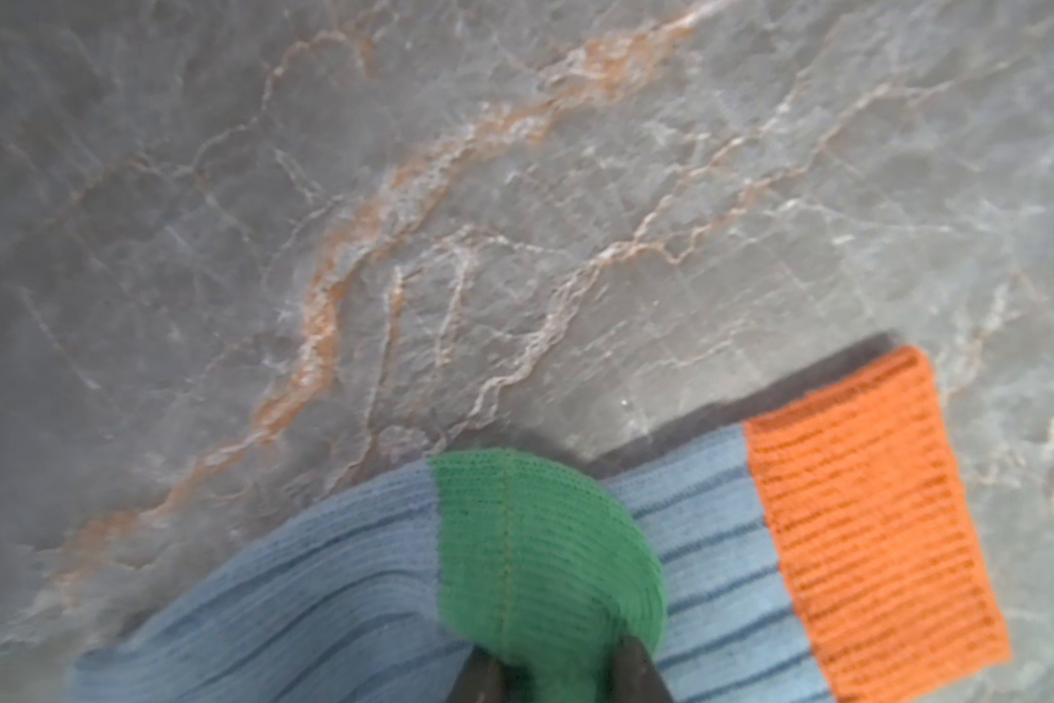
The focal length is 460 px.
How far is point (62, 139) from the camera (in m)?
0.086
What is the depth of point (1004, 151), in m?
0.094
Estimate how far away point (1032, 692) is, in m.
0.112
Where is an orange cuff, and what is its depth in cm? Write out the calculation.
Location: (851, 458)
Edges: (830, 386), (923, 693)
Size in pixels = √((923 - 830)² + (693 - 386)²) = 321 px
Actual size ≈ 6.6 cm
Depth = focal length · actual size / size in pixels = 460 · 6.6 / 321 = 9.5 cm
